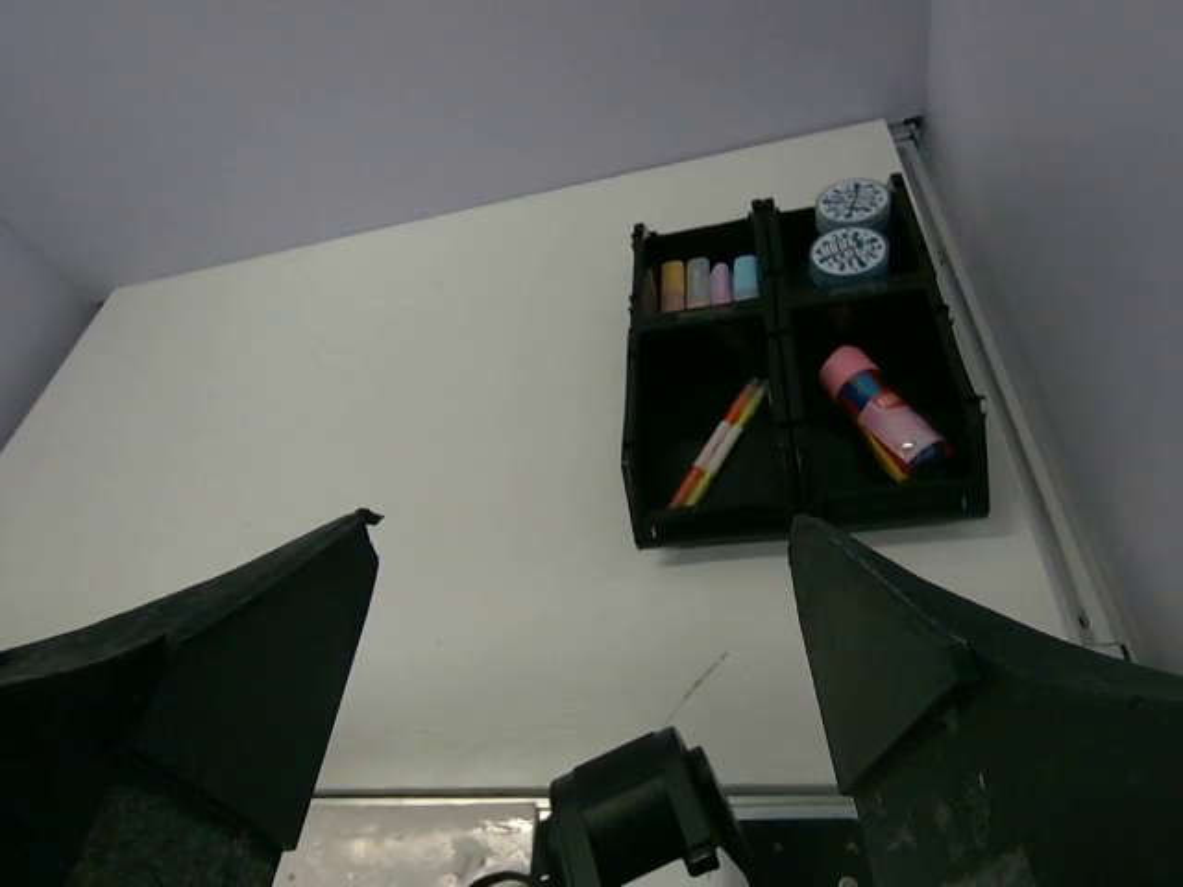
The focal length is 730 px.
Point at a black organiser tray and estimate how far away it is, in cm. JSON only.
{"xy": [803, 461], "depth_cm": 49.1}
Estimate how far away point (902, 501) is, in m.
0.488
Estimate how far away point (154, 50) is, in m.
0.802
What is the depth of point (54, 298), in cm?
104.2
